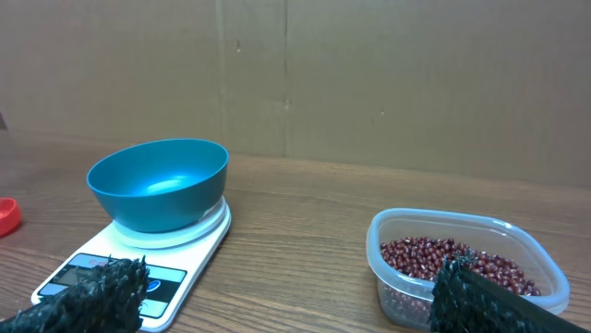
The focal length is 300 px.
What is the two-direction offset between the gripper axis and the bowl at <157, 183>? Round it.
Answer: You'd move 0.20 m left and 0.14 m down.
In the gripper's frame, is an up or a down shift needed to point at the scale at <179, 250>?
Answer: Go down.
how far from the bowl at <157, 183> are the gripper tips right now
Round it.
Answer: The bowl at <157, 183> is 0.40 m away.
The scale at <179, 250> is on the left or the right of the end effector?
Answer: Left, that's it.
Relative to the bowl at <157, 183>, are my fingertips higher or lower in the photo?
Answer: In the photo, the fingertips appear lower than the bowl at <157, 183>.
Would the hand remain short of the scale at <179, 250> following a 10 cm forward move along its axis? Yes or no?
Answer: yes
